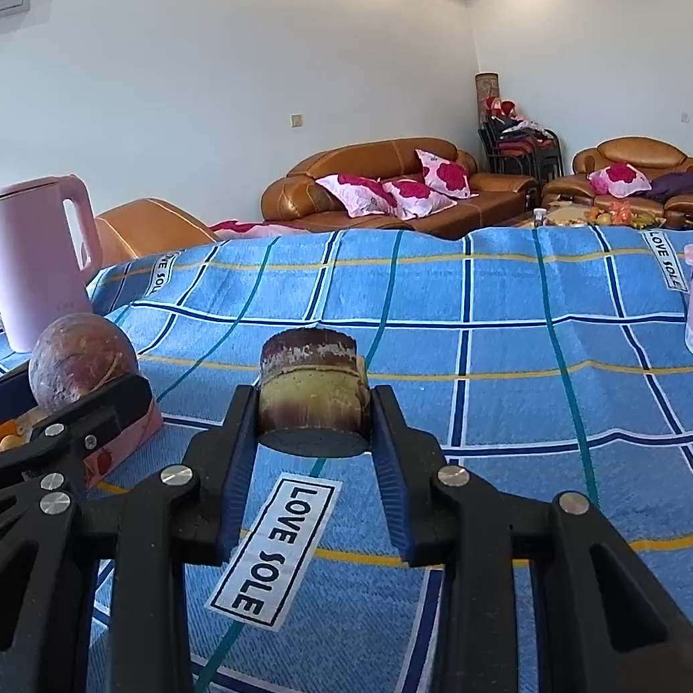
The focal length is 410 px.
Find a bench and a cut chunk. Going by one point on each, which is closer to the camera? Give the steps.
Bench: at (540, 365), depth ~ 27.1 cm
Cut chunk: at (313, 396), depth ~ 10.3 cm
Depths: 10.3 < 27.1
Closer to the camera: cut chunk
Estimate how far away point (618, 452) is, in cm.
17.0
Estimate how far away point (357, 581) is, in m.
0.15
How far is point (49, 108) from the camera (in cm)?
181.0
